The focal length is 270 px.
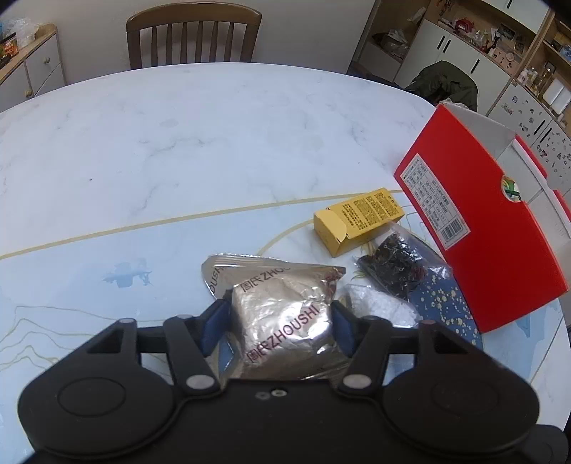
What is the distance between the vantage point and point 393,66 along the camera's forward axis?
6.264 feet

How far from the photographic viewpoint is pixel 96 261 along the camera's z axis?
0.158 m

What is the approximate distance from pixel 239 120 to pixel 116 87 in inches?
7.64

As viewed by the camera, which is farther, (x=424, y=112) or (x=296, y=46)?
(x=296, y=46)

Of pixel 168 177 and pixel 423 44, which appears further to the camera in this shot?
pixel 423 44

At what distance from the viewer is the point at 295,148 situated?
0.841 feet

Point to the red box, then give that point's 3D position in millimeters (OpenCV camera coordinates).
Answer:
(493,228), at (180, -14, 173)

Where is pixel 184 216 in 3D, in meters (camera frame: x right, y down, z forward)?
(-0.072, -0.022, 0.191)

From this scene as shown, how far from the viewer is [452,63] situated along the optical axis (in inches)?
53.65

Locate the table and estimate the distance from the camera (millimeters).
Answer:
(178, 143), 228 millimeters

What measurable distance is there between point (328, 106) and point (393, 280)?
0.252m

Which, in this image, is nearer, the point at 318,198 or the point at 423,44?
the point at 318,198

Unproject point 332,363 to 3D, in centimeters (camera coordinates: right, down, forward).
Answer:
(2.7, 6.1, 12.8)

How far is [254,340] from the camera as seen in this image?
121 millimetres

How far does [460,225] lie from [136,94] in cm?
39.1

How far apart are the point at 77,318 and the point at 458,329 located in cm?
30.2

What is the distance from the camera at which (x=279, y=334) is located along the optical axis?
123mm

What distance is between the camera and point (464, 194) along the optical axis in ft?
0.638

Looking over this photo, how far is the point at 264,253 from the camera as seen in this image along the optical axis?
0.191m
